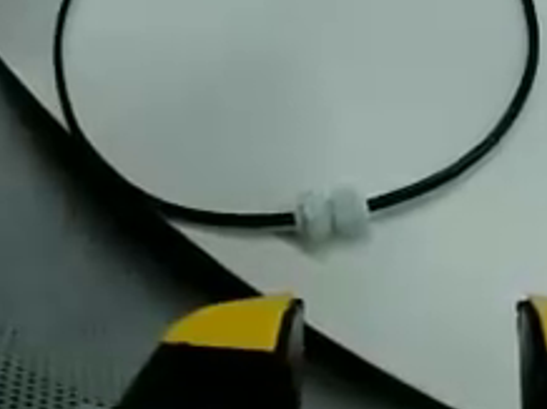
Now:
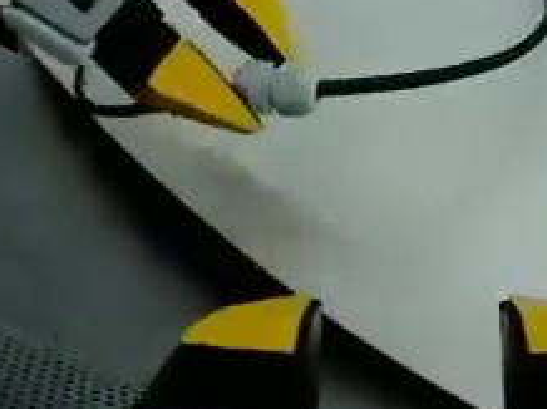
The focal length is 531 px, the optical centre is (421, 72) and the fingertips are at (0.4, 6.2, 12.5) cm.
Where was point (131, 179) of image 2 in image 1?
[88, 168]
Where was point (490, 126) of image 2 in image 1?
[459, 122]
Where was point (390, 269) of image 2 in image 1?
[364, 265]
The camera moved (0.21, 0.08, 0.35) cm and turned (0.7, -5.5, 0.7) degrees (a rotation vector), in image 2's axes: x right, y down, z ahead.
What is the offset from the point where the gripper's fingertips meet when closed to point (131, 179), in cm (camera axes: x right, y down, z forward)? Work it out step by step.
Same point in image 1: (88, 168)
Lens distortion: too large to triangulate
Estimated depth ≈ 27.4 cm
Right of the camera ≈ -17.0 cm
Down from the camera ≈ 6.3 cm
Offset = (right, down, depth) − fingertips = (-17.0, 6.3, 27.4) − (0.4, 6.2, 12.5) = (-17.4, 0.1, 14.9) cm
Between the fingers? no
